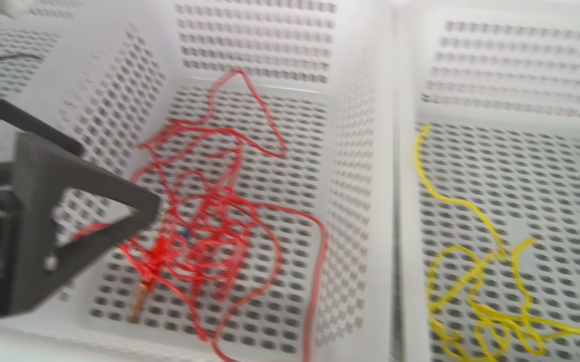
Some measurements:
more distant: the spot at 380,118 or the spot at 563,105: spot at 563,105
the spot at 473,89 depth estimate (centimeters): 38.9
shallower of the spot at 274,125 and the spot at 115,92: spot at 115,92
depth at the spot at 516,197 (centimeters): 35.6
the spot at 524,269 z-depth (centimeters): 31.7
